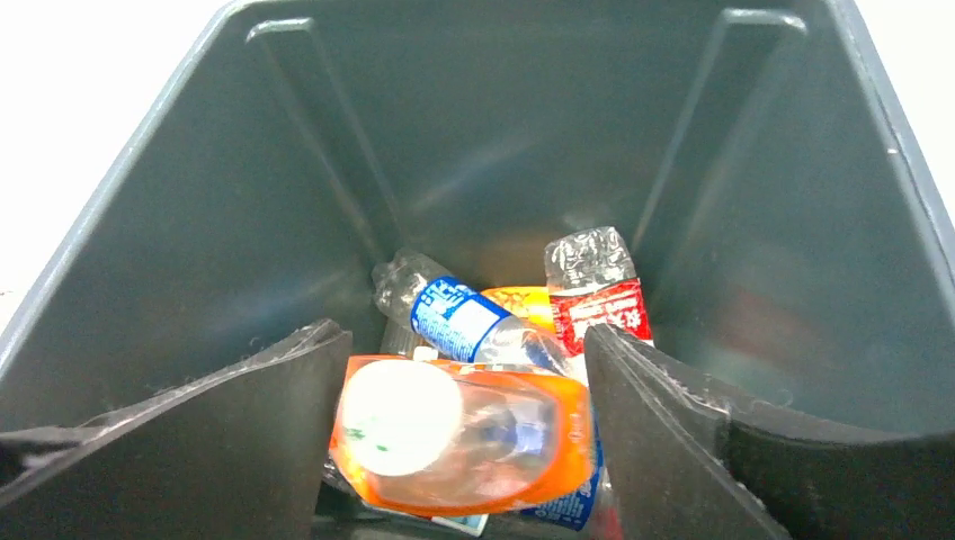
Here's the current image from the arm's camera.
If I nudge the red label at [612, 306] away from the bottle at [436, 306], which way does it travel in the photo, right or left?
right
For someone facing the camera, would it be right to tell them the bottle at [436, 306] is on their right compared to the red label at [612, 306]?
yes
